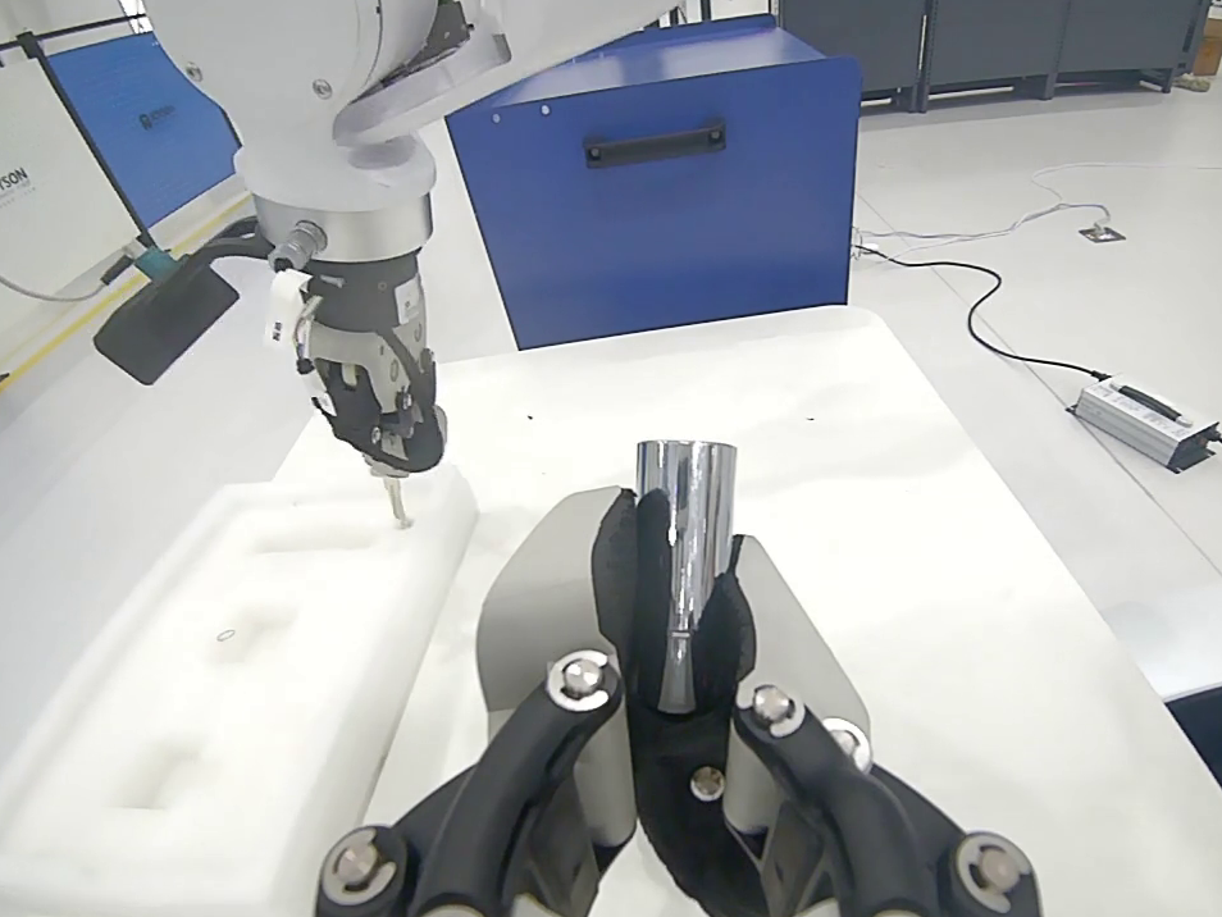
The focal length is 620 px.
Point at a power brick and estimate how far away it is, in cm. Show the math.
Position in the image: (1145, 423)
Edges: (1082, 391), (1210, 455)
Apparent size = √((1210 - 1082)² + (455 - 391)²) = 143 px
True size ≈ 29.4 cm
Depth = focal length · true size / apparent size = 620 · 29.4 / 143 = 127.5 cm
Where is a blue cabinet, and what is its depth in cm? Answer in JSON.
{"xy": [664, 182], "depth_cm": 62.3}
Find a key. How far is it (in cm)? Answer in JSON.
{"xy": [396, 506], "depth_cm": 40.9}
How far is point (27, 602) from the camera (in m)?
1.409
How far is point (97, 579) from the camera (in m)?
1.438
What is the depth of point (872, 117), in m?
3.707
